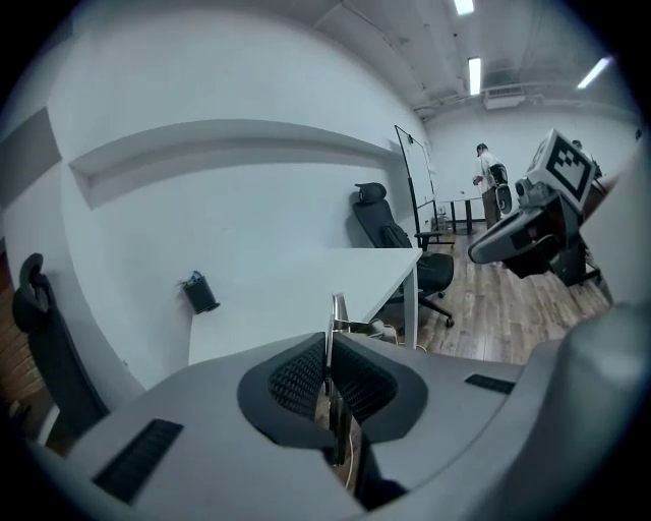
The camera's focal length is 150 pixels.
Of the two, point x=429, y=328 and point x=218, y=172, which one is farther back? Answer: point x=429, y=328
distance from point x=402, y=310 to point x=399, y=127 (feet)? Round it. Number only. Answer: 7
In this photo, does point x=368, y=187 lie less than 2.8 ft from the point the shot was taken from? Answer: nope
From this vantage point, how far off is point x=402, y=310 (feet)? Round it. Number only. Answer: 5
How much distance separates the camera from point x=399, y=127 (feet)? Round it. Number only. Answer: 4
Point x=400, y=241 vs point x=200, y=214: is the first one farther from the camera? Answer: yep
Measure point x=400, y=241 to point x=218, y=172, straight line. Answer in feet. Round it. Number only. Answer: 4
